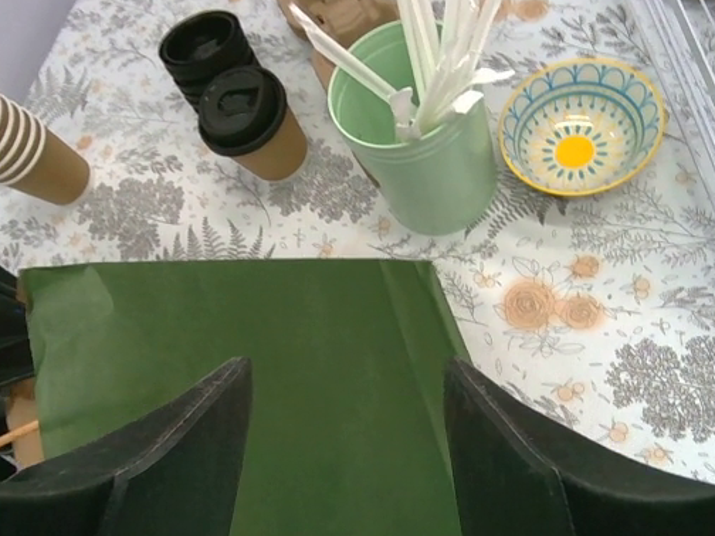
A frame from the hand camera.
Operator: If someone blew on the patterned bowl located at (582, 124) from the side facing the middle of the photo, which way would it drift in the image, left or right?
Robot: right
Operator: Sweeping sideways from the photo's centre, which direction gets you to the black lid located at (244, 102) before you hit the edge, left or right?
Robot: left
